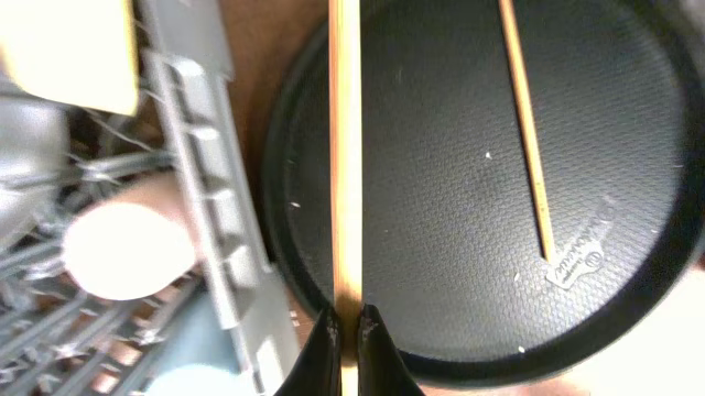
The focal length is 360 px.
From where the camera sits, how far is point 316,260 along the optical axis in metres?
0.312

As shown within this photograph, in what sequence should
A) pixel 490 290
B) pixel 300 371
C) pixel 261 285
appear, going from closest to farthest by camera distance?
pixel 300 371 < pixel 261 285 < pixel 490 290

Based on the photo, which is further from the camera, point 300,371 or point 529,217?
point 529,217

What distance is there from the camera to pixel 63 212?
28.5 cm

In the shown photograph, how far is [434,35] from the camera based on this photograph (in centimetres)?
27.8

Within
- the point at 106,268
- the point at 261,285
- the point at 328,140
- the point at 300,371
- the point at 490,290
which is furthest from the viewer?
the point at 490,290

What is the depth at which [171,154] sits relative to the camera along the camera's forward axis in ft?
0.894

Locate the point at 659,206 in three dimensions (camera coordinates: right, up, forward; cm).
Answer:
(26.4, -0.6, 30.5)

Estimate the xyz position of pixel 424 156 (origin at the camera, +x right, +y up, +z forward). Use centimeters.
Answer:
(5.9, 3.5, 29.7)

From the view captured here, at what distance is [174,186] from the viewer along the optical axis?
234 mm

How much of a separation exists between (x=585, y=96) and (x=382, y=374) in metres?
0.315

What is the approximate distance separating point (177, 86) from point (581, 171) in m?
0.312

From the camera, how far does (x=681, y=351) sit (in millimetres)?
341

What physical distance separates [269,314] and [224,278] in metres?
0.073

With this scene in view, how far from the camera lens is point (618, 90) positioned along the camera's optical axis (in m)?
0.288

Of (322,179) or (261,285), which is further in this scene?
(322,179)

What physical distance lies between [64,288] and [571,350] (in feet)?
1.456

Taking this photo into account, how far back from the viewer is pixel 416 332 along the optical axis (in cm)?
32.8

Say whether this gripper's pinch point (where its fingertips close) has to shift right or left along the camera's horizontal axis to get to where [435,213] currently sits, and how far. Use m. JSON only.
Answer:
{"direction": "right", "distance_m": 0.071}

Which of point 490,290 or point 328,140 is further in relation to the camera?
point 490,290

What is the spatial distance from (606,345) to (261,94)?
1.184 ft

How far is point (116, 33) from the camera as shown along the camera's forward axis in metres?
0.169

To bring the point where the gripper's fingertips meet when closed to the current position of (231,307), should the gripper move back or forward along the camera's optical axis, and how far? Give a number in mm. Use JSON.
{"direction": "forward", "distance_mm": 120}

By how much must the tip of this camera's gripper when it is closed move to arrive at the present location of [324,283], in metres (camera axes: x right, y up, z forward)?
(-0.025, -0.041, 0.221)

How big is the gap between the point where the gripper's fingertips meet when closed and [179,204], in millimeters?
167

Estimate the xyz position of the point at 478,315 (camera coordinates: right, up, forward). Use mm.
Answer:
(114, -106, 326)

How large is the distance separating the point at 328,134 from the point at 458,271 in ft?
0.539
